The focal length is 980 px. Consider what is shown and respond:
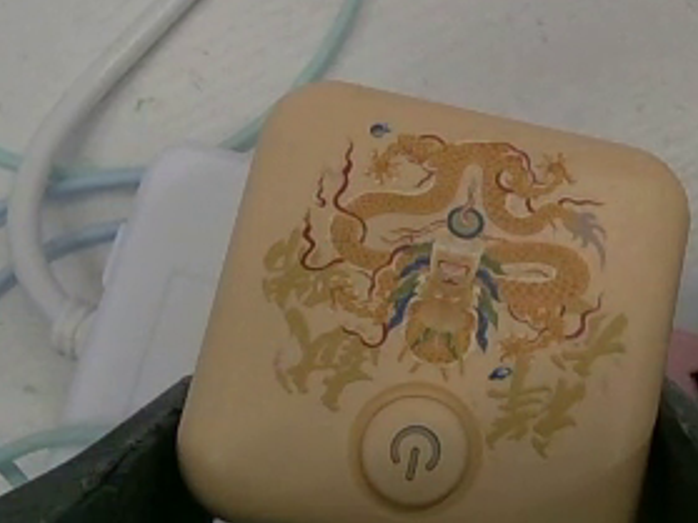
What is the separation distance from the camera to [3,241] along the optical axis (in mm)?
220

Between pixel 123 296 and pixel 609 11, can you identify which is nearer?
pixel 123 296

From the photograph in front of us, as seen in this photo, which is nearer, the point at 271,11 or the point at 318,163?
the point at 318,163

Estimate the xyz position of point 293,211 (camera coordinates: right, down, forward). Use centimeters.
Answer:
(-0.6, -0.6, 12.0)

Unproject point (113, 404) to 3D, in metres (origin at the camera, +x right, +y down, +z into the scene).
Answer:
(-0.038, 0.023, 0.167)

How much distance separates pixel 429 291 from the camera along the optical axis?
11.6cm

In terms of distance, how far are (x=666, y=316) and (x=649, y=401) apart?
1.1 cm

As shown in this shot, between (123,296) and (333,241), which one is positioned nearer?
(333,241)

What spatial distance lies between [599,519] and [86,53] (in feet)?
0.54

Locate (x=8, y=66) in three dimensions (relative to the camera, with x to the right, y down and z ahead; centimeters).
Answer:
(-7.5, -4.4, 22.8)

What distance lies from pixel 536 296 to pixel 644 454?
0.075 feet

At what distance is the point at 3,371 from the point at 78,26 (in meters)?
0.08

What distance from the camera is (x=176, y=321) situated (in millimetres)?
168

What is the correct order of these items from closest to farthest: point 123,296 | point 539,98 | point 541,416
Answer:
point 541,416, point 123,296, point 539,98

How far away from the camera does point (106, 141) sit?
0.22 metres

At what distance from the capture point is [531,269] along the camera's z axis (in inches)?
4.57

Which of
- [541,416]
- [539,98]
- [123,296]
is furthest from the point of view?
[539,98]

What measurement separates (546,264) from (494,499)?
0.03m

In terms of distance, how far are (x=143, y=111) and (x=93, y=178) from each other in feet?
0.06

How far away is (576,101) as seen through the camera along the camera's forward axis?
218 mm

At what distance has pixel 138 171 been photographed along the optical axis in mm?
219

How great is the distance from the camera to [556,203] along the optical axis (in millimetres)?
118

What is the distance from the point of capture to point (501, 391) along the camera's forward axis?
113 millimetres
